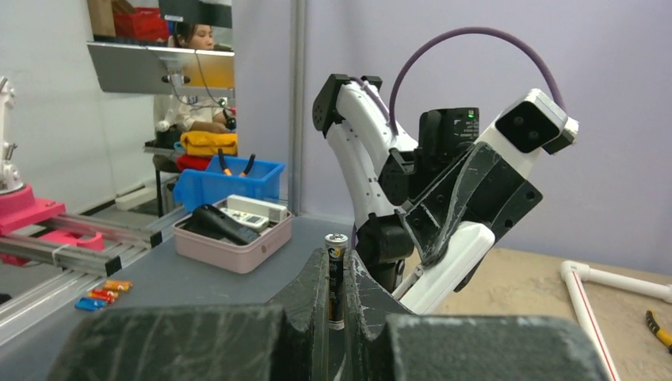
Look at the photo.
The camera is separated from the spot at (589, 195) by 739 mm.
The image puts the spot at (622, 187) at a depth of 719 mm.
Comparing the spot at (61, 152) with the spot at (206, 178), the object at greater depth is the spot at (61, 152).
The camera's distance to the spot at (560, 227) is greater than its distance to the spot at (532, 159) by 471 mm.
